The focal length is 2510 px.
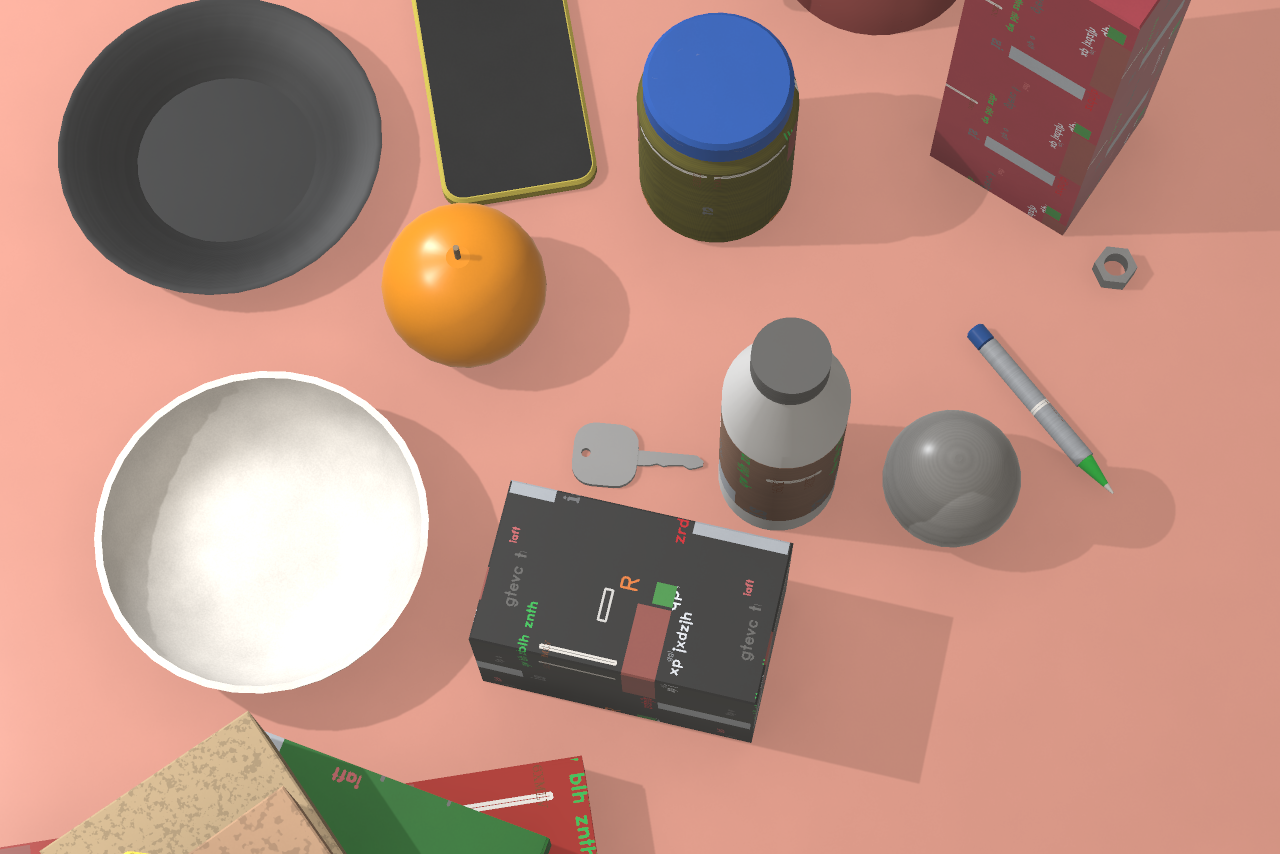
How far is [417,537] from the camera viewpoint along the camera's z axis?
1.031m

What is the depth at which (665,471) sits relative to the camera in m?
1.069

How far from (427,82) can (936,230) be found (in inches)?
9.26

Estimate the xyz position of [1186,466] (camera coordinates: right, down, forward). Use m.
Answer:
(0.232, 0.017, 1.066)

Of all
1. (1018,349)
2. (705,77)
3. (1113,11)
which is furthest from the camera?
(1018,349)

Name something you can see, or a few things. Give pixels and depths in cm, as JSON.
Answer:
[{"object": "box", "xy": [630, 610], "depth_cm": 97.3}, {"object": "ball", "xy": [951, 478], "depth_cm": 100.8}]

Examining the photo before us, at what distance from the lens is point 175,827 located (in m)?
0.923

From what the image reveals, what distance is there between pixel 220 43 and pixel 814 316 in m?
0.292

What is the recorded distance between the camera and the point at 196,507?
1.062 meters

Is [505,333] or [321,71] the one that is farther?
[321,71]

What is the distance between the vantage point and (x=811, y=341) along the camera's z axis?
3.044ft

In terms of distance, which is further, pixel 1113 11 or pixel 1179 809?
pixel 1179 809

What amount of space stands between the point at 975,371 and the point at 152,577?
1.179ft

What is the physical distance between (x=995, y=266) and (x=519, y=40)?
23.5cm

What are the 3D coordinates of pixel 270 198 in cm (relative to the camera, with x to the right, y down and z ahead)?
(-16.3, -10.1, 110.7)

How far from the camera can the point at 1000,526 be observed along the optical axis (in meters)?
1.029

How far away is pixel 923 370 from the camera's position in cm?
108.2

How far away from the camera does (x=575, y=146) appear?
3.635 feet
